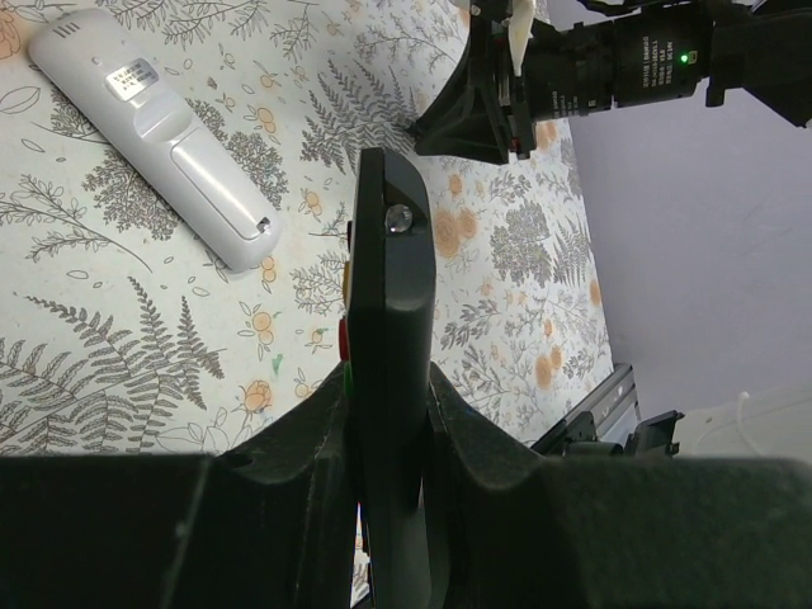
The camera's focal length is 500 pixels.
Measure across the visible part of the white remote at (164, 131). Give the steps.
True size ≈ 4.1 cm
Endpoints: (131, 163), (190, 107)
Size in the image = √((190 - 131)² + (163 - 107)²) = 81 px
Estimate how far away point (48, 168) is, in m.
0.222
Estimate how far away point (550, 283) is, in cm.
60.9
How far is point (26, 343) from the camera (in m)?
0.209
